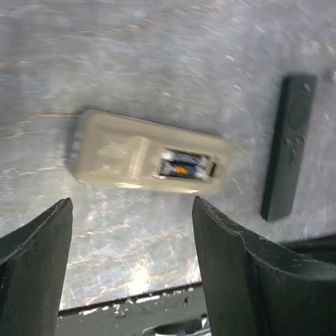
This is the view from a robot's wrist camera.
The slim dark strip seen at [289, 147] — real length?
around 151 millimetres
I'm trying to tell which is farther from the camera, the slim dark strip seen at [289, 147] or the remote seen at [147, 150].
the slim dark strip
